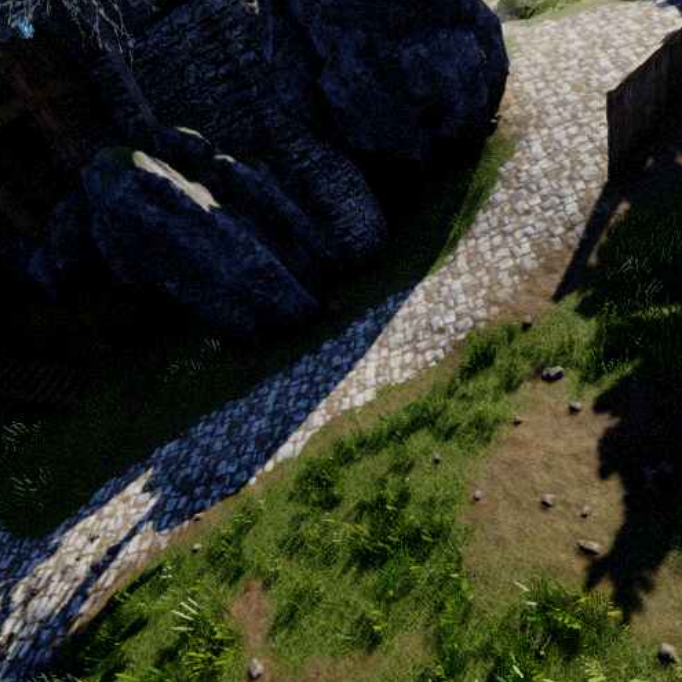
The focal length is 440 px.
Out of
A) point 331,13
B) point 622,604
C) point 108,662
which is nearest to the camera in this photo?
point 622,604

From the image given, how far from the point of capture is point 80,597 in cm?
893

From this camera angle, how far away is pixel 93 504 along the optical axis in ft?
36.5

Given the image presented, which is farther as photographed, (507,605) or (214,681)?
(214,681)

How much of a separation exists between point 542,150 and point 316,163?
6.49 m

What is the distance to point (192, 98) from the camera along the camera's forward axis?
1396 centimetres

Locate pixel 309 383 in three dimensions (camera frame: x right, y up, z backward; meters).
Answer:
(-0.81, -1.15, -11.39)

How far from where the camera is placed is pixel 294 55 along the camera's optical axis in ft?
38.8

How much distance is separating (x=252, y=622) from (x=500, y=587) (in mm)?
4063

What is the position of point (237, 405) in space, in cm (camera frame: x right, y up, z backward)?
(-280, -180, -1190)

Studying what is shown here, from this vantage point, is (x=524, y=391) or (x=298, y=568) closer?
(x=298, y=568)

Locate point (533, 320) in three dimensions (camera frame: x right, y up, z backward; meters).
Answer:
(4.18, 0.41, -9.57)

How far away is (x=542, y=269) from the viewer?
10.3m

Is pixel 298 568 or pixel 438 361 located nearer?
pixel 298 568

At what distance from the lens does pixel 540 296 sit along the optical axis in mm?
9875

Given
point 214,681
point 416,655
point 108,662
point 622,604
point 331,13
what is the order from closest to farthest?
point 622,604
point 416,655
point 214,681
point 108,662
point 331,13

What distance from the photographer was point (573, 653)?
510cm

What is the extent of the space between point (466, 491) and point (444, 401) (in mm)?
1902

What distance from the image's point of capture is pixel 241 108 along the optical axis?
13.8 meters

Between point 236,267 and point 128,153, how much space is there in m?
3.59

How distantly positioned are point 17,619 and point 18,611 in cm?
21

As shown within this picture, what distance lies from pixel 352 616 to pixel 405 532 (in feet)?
5.06

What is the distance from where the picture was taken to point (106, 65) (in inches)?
541
